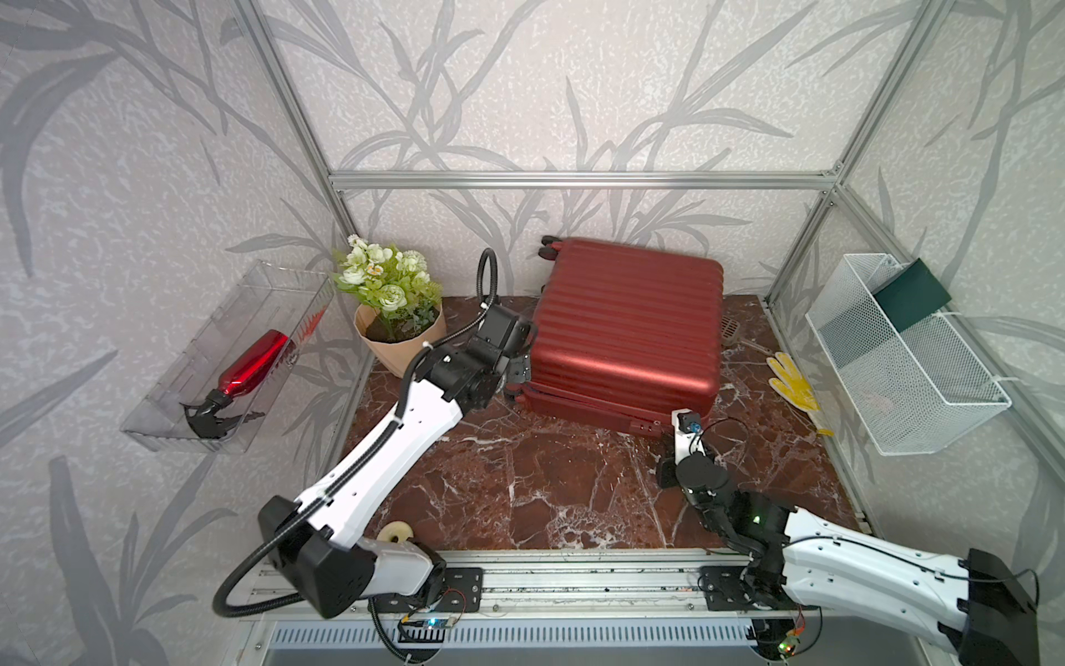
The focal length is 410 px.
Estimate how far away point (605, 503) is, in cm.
85.5
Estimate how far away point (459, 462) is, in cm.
91.6
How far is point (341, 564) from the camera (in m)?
0.40
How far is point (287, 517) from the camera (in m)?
0.40
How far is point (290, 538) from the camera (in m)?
0.44
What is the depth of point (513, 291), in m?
1.26
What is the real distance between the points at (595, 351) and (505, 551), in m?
0.43
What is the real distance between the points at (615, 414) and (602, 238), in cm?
50.7
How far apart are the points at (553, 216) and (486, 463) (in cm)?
63.2
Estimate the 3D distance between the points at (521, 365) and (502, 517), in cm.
36.6
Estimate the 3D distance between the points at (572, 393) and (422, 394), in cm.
42.3
